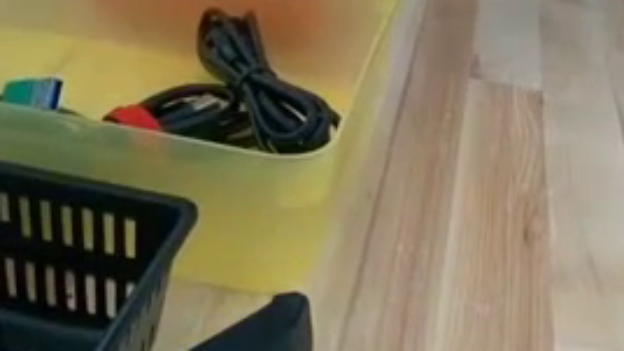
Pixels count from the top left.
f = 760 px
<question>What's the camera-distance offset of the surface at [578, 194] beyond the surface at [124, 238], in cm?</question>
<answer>approximately 10.0cm</answer>
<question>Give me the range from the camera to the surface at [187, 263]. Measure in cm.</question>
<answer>approximately 28.2cm</answer>
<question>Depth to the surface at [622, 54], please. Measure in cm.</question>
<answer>approximately 48.1cm</answer>
